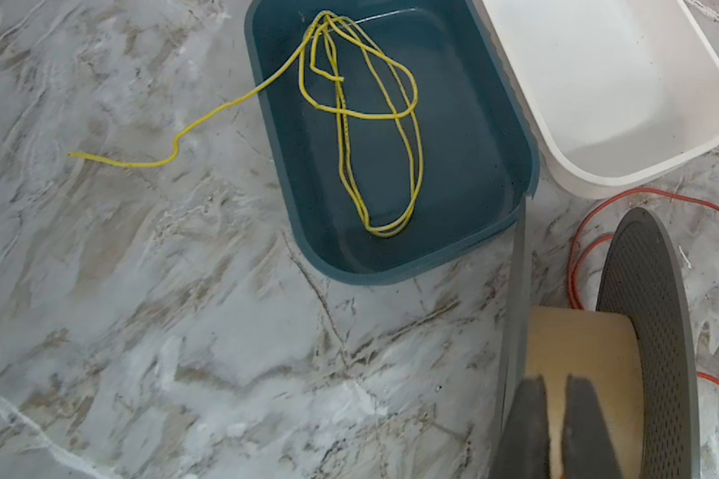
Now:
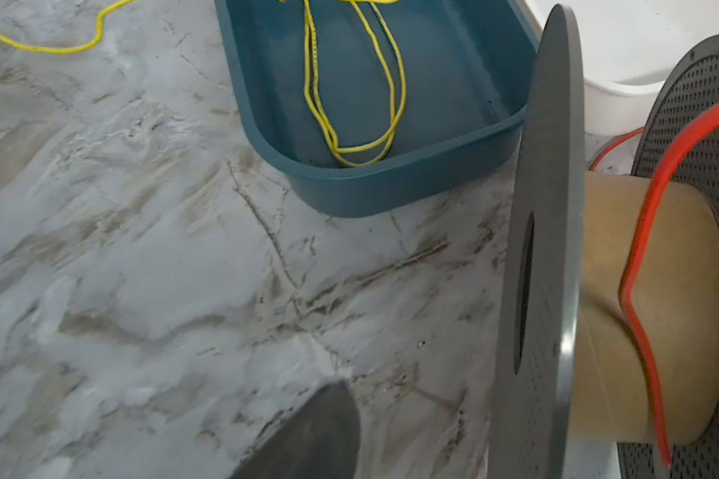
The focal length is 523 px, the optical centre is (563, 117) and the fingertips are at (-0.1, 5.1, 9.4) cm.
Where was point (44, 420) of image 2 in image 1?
[175, 447]
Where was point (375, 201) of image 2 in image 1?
[399, 279]
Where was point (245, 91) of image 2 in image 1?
[291, 194]
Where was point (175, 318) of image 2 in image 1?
[256, 369]
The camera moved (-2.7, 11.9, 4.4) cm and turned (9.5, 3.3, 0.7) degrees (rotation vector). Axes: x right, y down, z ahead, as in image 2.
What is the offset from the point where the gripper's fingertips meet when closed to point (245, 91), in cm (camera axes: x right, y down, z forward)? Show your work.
Match in image 1: (291, 194)
Lens distortion: small
Without the rotation = (291, 194) rotated by (-9.5, -3.3, -0.7) degrees = (241, 294)
Shift in y = 294 − 91 = 203 px
Pixels from centre = 294 − 117 = 177 px
Depth = (focal length × move down − pixels from centre × move ahead) ÷ shift = (523 × 11.9 − 177 × 4.4) ÷ 203 = (6223.7 − 778.8) ÷ 203 = 5444.9 ÷ 203 = 26.8 cm
Right of the camera = (x − centre x) × depth ÷ focal length = (245 − 563) × 26.8 ÷ 523 = -16.3 cm
Down from the camera = (y − centre y) × depth ÷ focal length = (91 − 117) × 26.8 ÷ 523 = -1.3 cm
From the fingertips = (right, down, depth) − fingertips = (-16.3, -1.3, 26.8) − (-0.1, 5.1, 9.4) = (-16.2, -6.4, 17.4) cm
Between the fingers? no
